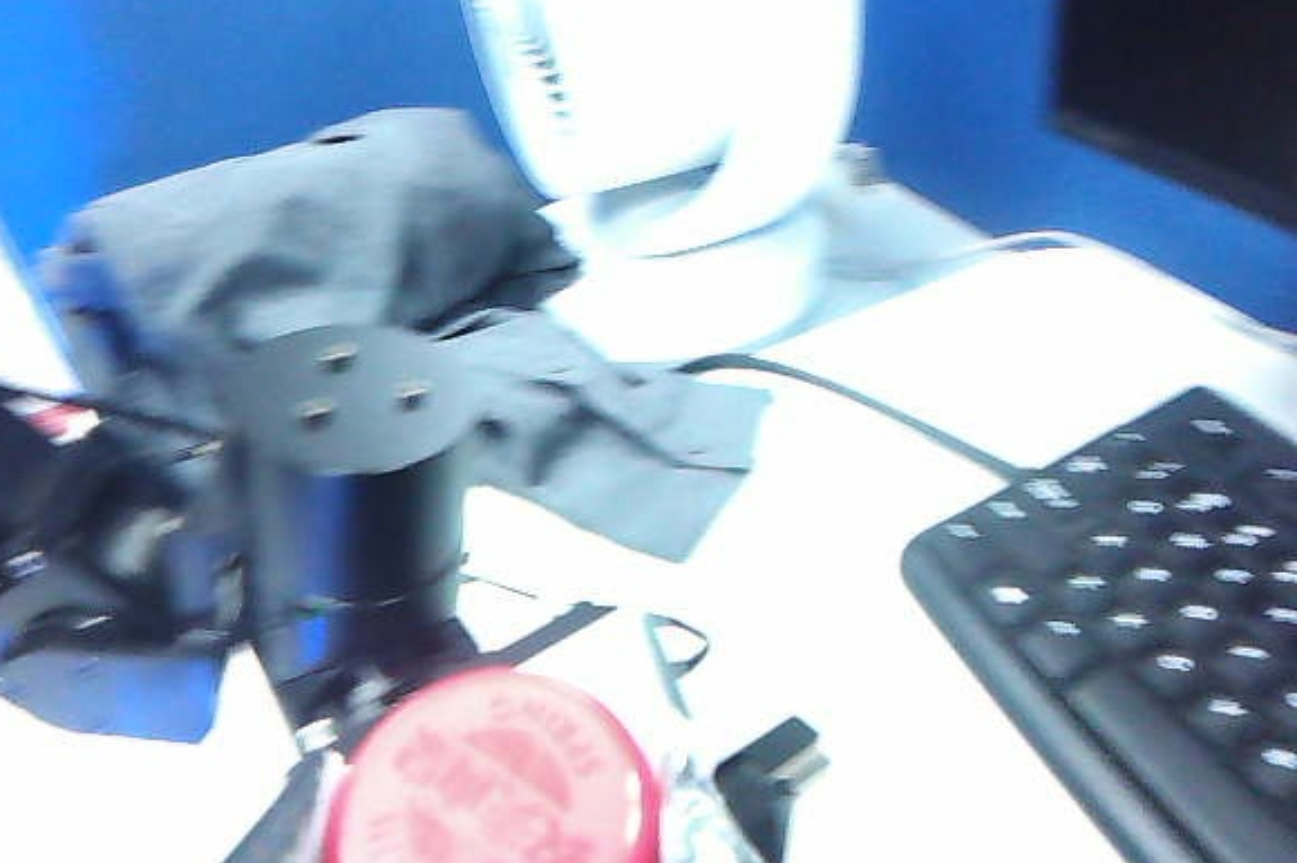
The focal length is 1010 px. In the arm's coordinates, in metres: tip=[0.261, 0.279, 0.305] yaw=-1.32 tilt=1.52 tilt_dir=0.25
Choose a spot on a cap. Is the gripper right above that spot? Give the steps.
Cap: at (490, 801)
Going straight down, the gripper lands at: (499, 763)
Offset right in the picture: about 0.000 m
Offset up in the picture: about -0.006 m
Picture right, in the arm's axes = (cos(yaw), sin(yaw)) = (cos(-1.32), sin(-1.32)) = (0.248, -0.969)
Picture up, in the arm's axes = (-sin(yaw), cos(yaw)) = (0.969, 0.248)
Move = offset right * picture right + offset up * picture up = 0.000 * (0.248, -0.969) + (-0.006) * (0.969, 0.248) = (-0.006, -0.001) m
Target = tip + move = (0.261, 0.279) + (-0.006, -0.001) = (0.255, 0.278) m
Length of the move = sqrt((-0.006)^2 + (-0.001)^2) = 0.006 m
Lined up (within 0.02 m)? 0.006 < 0.02, so yes
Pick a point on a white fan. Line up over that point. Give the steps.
White fan: at (647, 59)
Going straight down, the gripper lands at: (499, 763)
Offset right in the picture: about 0.017 m
Offset up in the picture: about 0.432 m
Picture right, in the arm's axes = (cos(yaw), sin(yaw)) = (cos(-1.32), sin(-1.32)) = (0.248, -0.969)
Picture up, in the arm's axes = (-sin(yaw), cos(yaw)) = (0.969, 0.248)
Move = offset right * picture right + offset up * picture up = 0.017 * (0.248, -0.969) + 0.432 * (0.969, 0.248) = (0.423, 0.091) m
Target = tip + move = (0.261, 0.279) + (0.423, 0.091) = (0.684, 0.370) m
Length of the move = sqrt(0.423^2 + 0.091^2) = 0.433 m
Lined up before the move (within 0.02 m)? 0.433 >= 0.02, so no
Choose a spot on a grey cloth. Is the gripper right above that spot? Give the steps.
Grey cloth: at (316, 235)
Going straight down, the gripper lands at: (499, 763)
Offset right in the picture: about -0.145 m
Offset up in the picture: about 0.369 m
Picture right, in the arm's axes = (cos(yaw), sin(yaw)) = (cos(-1.32), sin(-1.32)) = (0.248, -0.969)
Picture up, in the arm's axes = (-sin(yaw), cos(yaw)) = (0.969, 0.248)
Move = offset right * picture right + offset up * picture up = -0.145 * (0.248, -0.969) + 0.369 * (0.969, 0.248) = (0.322, 0.232) m
Target = tip + move = (0.261, 0.279) + (0.322, 0.232) = (0.583, 0.511) m
Length of the move = sqrt(0.322^2 + 0.232^2) = 0.397 m
Lined up (within 0.02 m)? 0.397 >= 0.02, so no
